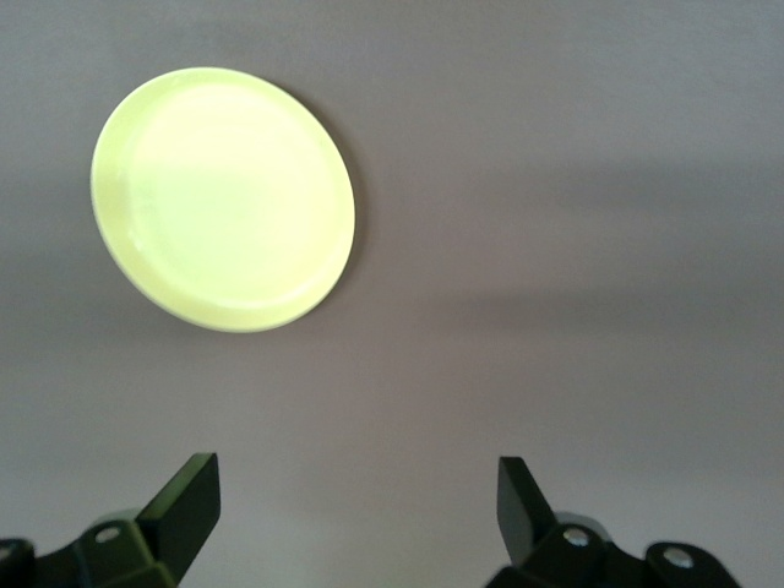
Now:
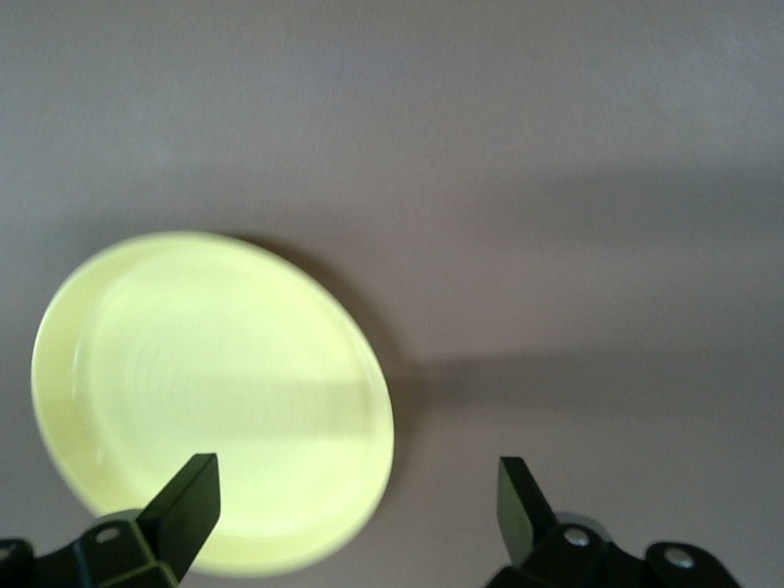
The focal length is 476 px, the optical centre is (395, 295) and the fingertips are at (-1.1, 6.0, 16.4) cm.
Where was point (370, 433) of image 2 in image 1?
[334, 238]
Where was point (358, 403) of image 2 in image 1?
[333, 217]
